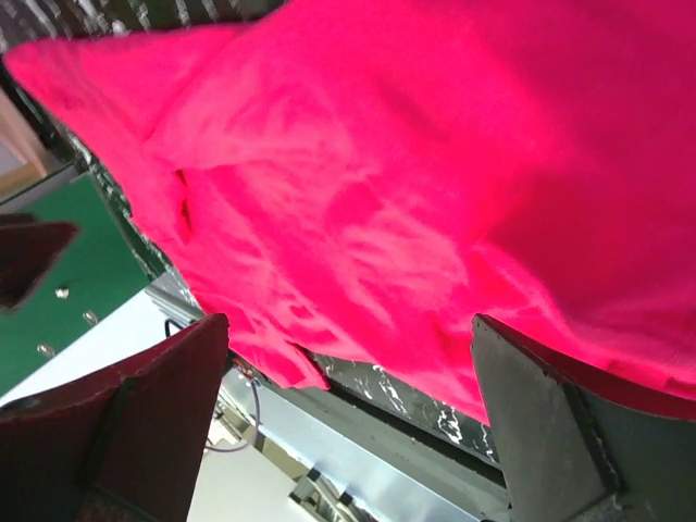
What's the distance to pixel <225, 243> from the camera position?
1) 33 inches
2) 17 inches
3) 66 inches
2)
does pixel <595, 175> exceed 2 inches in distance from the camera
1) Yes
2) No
1)
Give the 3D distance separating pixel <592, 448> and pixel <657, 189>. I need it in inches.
3 inches
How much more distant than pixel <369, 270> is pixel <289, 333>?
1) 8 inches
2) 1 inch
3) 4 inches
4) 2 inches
1)
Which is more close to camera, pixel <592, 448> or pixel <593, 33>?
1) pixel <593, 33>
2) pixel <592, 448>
2)
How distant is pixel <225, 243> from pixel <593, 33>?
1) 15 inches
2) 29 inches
1)
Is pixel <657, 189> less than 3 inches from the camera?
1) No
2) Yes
1)
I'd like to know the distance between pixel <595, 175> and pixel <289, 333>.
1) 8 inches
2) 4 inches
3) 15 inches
3)
